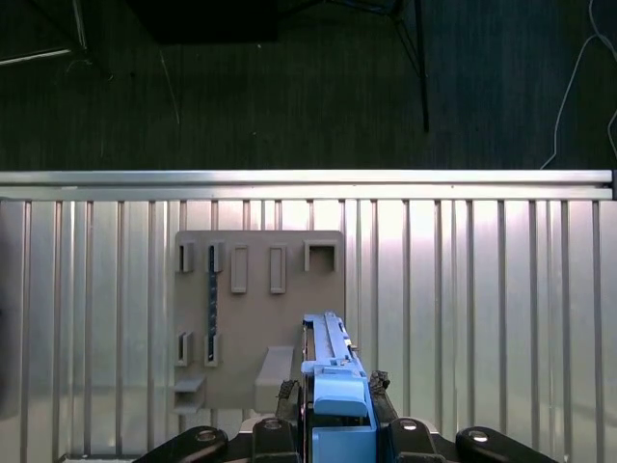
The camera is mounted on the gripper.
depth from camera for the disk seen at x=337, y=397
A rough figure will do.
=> 12cm.
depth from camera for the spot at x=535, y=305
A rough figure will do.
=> 47cm.
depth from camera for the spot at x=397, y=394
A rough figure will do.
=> 46cm.
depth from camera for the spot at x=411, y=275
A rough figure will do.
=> 47cm.
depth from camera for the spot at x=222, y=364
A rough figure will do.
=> 46cm.
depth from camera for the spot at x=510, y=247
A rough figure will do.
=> 47cm.
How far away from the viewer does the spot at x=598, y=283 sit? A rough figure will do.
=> 47cm.
